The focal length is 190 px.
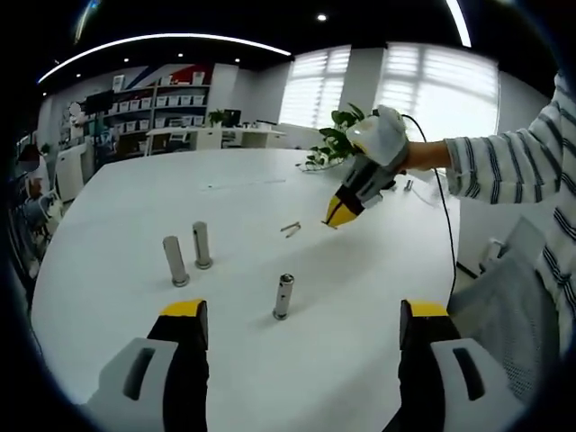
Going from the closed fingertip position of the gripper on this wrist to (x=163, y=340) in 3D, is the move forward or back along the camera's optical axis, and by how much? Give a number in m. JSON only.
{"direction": "back", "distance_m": 0.065}

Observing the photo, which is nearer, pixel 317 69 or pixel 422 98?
pixel 422 98

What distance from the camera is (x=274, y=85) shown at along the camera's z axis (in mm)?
3877

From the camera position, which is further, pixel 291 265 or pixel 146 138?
pixel 146 138

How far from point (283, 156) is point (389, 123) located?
36.35 inches

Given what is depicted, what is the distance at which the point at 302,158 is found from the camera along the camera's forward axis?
108.1 cm

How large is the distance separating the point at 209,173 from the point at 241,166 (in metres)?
0.160

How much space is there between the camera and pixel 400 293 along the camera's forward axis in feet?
0.840

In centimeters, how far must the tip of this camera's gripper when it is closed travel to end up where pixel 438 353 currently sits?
8.6

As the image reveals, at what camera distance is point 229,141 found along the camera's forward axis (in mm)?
3931

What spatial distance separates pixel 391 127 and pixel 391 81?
9.291ft

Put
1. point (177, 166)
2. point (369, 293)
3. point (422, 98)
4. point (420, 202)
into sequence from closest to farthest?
point (369, 293) < point (177, 166) < point (420, 202) < point (422, 98)

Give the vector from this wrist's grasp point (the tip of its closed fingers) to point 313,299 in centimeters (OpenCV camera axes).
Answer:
(1.3, 4.3, 11.3)

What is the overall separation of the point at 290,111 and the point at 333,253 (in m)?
4.128

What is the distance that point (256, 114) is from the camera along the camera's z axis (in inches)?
178.85

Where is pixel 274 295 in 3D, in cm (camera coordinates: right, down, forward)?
(-3.2, 9.4, 22.3)

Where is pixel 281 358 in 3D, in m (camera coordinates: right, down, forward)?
(-0.019, 0.137, 0.151)

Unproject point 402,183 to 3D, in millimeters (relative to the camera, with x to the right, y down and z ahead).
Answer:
(681, -246, 1127)

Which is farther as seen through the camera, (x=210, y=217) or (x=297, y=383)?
(x=210, y=217)

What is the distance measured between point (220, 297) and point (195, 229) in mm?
87

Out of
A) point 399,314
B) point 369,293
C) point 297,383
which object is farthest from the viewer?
point 369,293

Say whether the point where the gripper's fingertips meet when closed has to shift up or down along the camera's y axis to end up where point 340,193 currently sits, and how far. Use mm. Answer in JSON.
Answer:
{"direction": "up", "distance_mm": 100}

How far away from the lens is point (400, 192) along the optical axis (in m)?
0.874

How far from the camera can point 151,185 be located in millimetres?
424

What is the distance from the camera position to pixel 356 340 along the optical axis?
180 mm

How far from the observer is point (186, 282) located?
20.3cm

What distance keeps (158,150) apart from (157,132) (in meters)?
1.870
